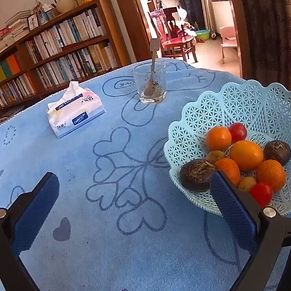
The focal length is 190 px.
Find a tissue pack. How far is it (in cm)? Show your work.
Position in the image: (75, 113)
Edge pixels: (47, 121), (94, 93)
Size in the image = √((94 - 47)² + (121 - 93)²) = 55 px
Physical size ≈ 12.4 cm
Depth = focal length × physical size / size in the image = 190 × 12.4 / 55 = 42.8 cm
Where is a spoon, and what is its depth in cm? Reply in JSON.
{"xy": [152, 87], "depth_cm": 38.9}
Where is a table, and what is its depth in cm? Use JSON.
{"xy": [106, 239], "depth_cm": 19.0}
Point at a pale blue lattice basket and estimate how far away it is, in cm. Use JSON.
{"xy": [271, 107], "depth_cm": 23.0}
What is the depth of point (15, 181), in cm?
31.1
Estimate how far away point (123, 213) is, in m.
0.216
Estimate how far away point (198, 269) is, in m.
0.133
